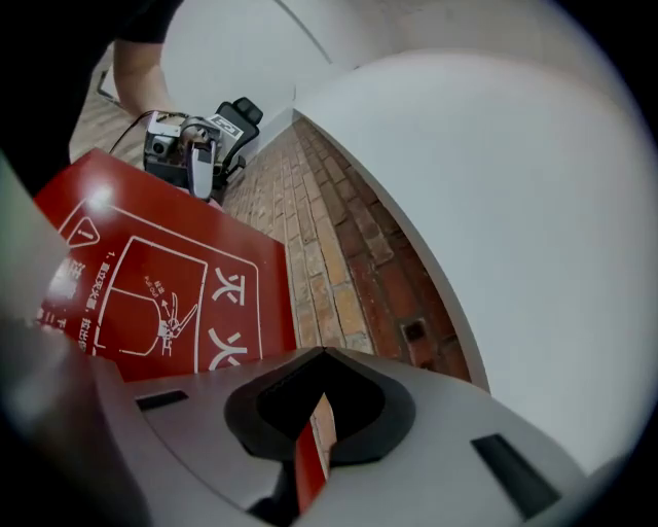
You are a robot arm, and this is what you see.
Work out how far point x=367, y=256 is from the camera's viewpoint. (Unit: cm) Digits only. 35.7
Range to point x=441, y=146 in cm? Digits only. 18.4
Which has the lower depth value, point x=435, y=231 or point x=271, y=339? point x=271, y=339
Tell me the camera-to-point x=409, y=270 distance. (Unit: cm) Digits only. 29.4
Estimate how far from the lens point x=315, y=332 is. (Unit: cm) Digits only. 35.9
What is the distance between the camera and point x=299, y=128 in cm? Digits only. 116.7
